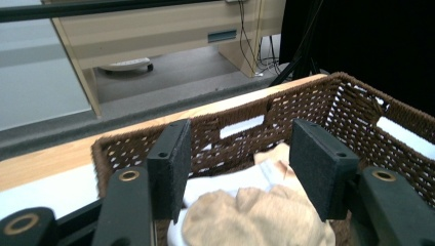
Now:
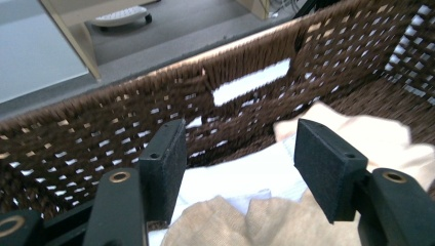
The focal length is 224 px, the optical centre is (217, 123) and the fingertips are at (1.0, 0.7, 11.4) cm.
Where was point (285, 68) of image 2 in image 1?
[261, 120]
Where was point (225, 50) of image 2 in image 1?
[229, 108]
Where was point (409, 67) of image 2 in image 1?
[337, 125]
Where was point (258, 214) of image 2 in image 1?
[243, 194]
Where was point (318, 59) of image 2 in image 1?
[280, 116]
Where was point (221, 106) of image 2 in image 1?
[223, 138]
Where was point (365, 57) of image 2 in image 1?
[310, 117]
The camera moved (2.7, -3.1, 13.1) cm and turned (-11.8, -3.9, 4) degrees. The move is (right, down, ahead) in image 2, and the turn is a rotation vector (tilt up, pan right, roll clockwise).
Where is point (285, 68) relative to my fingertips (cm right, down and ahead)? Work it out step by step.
In image 1: (261, 120)
Lens distortion: small
Corrected for the turn = (261, 120) rotated by (11.8, 3.9, -4) degrees = (277, 69)
Parallax in x = 277 - 285 = -8 px, too small to triangulate
Depth by eye ≈ 19.3 cm
Right of the camera = (x - centre x) · depth / focal length = (285 - 217) · 19.3 / 224 = 5.9 cm
Down from the camera = (y - centre y) · depth / focal length = (68 - 123) · 19.3 / 224 = -4.7 cm
From the fingertips = (right, down, depth) - fingertips = (5.9, -4.7, 19.3) - (1.0, 0.7, 11.4) = (4.9, -5.4, 7.9) cm
Between the fingers? no
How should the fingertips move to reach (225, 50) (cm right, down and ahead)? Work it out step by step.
In image 1: (229, 108)
Lens distortion: small
Corrected for the turn = (229, 108) rotated by (11.8, 3.9, -4) degrees = (242, 59)
Parallax in x = 242 - 225 = 17 px
Pixels from centre = 242 - 217 = 25 px
Depth = (focal length · move right - pixels from centre · move ahead) / parallax = (224 · 2.7 - 25 · 13.1) / 17 = (604.8 - 327.5) / 17 = 277.3 / 17 = 16.3 cm
Right of the camera = (x - centre x) · depth / focal length = (225 - 217) · 16.3 / 224 = 0.6 cm
Down from the camera = (y - centre y) · depth / focal length = (50 - 123) · 16.3 / 224 = -5.3 cm
From the fingertips = (right, down, depth) - fingertips = (0.6, -5.3, 16.3) - (1.0, 0.7, 11.4) = (-0.4, -6.0, 4.9) cm
Between the fingers? no
